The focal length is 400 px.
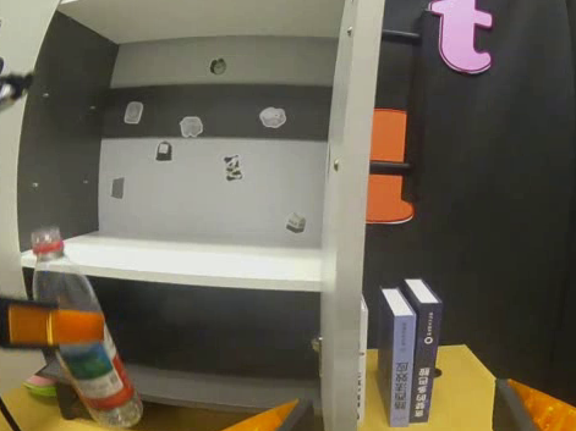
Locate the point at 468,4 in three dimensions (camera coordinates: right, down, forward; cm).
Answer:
(48.1, -73.1, 91.1)

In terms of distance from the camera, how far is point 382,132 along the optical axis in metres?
0.926

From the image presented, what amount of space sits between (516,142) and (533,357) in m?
0.741

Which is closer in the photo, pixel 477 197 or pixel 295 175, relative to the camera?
pixel 295 175

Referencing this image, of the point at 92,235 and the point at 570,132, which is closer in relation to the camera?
the point at 92,235

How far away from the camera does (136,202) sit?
2.568 feet

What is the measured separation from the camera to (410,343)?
0.586 m

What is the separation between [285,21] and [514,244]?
858mm

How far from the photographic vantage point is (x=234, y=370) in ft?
1.988

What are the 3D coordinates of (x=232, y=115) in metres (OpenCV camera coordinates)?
(-0.120, -0.228, 0.771)

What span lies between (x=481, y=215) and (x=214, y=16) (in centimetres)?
84.3

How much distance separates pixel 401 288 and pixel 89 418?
2.342 ft

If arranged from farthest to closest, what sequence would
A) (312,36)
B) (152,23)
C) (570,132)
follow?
(570,132)
(312,36)
(152,23)

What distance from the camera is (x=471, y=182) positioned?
0.941 meters

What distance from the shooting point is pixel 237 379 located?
58.0cm

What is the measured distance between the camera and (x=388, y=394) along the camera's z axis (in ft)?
2.053

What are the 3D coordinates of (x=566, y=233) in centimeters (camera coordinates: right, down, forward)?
(78.7, 5.4, 90.6)

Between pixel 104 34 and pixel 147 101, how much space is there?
202mm

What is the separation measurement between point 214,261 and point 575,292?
982 mm

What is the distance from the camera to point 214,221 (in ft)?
2.576

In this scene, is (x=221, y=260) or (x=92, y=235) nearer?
(x=221, y=260)

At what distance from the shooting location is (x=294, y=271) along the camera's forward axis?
1.697ft

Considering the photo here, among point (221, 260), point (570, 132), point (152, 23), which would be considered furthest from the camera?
point (570, 132)
